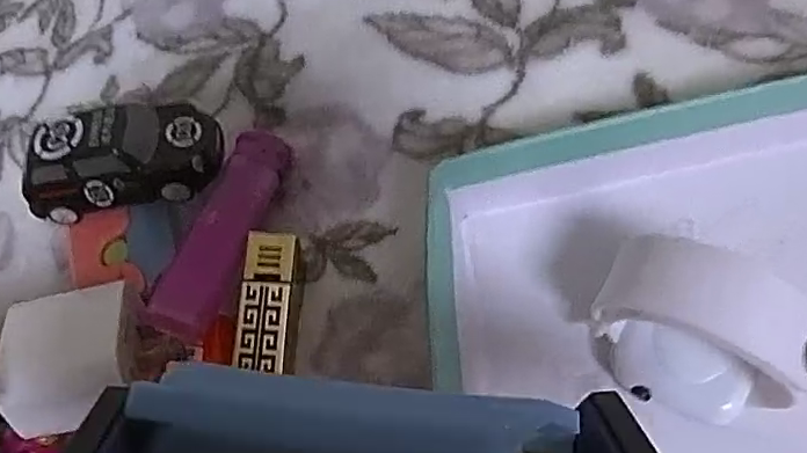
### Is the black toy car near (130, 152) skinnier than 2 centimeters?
Nope.

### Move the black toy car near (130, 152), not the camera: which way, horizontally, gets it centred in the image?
Right.

